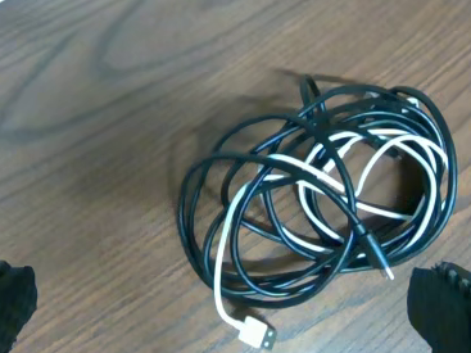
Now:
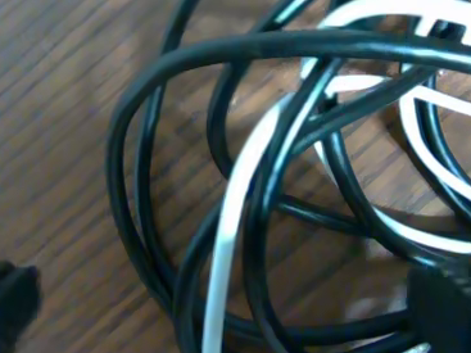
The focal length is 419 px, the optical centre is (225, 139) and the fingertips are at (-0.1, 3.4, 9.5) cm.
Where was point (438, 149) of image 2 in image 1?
[313, 208]
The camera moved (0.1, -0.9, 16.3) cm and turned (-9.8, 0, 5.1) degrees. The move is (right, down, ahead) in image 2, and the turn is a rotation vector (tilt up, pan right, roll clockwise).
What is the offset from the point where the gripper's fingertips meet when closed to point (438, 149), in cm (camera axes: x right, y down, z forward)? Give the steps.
Match in image 1: (313, 208)
Lens distortion: small
Corrected for the turn = (313, 208) rotated by (9.8, 0, -5.1) degrees = (315, 128)
Disparity in x = 315 − 438 = -123 px
Pixels from centre = 315 − 225 = 90 px
Depth = (focal length × move right − pixels from centre × move ahead) / disparity = (419 × 0.1 − 90 × 16.3) / (-123) = (41.9 − 1467) / (-123) = -1425.1 / (-123) = 11.6 cm
Right of the camera = (x − centre x) × depth / focal length = (438 − 225) × 11.6 / 419 = 5.9 cm
Down from the camera = (y − centre y) × depth / focal length = (149 − 139) × 11.6 / 419 = 0.3 cm
From the fingertips = (right, down, depth) − fingertips = (5.9, 0.3, 11.6) − (-0.1, 3.4, 9.5) = (6.0, -3.1, 2.1) cm
Would the fingertips close on that exact spot? no
